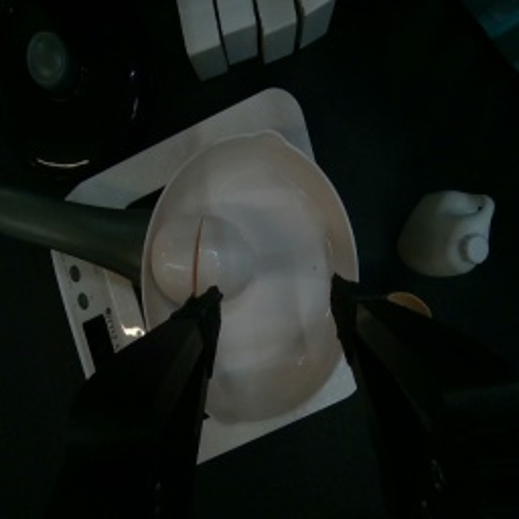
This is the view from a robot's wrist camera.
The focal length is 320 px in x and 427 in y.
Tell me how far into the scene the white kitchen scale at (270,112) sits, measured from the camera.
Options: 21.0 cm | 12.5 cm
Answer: 21.0 cm
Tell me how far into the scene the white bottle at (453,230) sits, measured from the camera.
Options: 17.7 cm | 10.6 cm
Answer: 17.7 cm
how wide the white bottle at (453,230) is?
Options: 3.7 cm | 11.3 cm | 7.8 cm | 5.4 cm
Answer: 5.4 cm
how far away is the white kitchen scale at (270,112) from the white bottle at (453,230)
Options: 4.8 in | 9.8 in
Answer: 4.8 in
